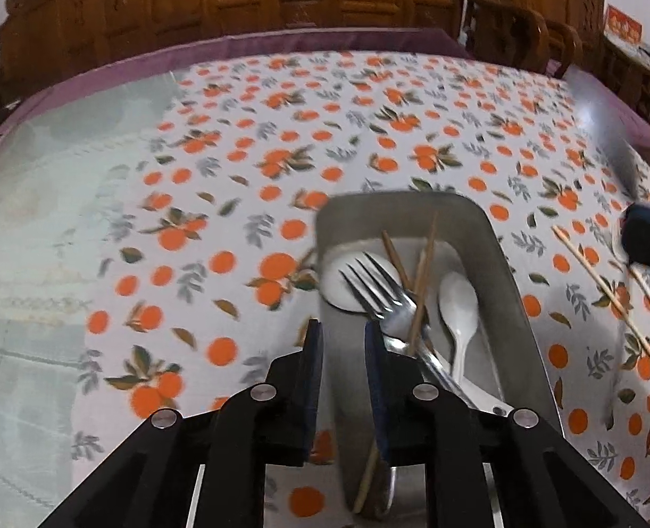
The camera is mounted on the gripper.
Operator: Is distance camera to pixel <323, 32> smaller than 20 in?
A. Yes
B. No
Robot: B
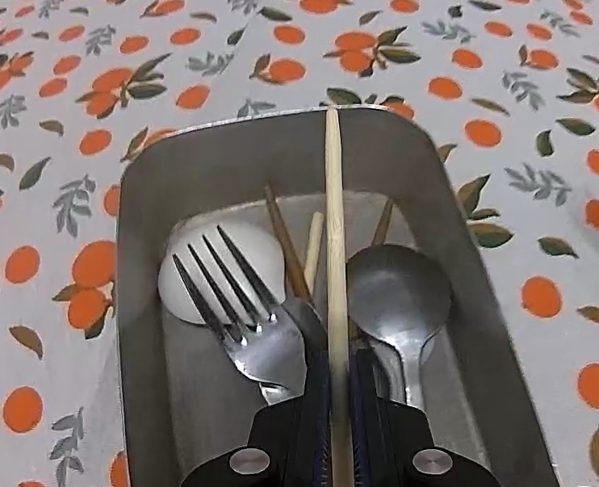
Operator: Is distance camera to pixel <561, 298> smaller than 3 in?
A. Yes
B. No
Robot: B
